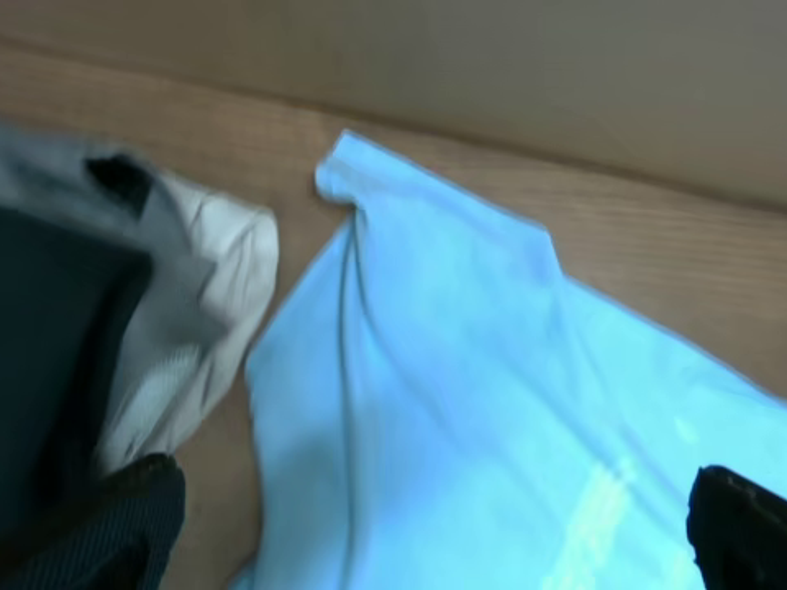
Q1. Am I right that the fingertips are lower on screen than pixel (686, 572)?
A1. No.

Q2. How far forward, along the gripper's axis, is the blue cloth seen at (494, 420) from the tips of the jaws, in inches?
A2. Looking down the gripper's axis, the fingertips are behind the blue cloth seen at (494, 420) by 7.7 in.

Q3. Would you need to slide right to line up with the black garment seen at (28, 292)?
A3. no

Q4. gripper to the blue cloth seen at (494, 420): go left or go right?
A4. Relative to the end effector, the blue cloth seen at (494, 420) falls on the right.

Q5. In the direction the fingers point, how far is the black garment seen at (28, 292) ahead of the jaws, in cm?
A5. Along the tool axis, the black garment seen at (28, 292) sits beyond the tool tip by 10.9 cm.

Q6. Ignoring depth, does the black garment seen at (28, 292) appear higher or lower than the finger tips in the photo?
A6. The black garment seen at (28, 292) is higher in the photo.

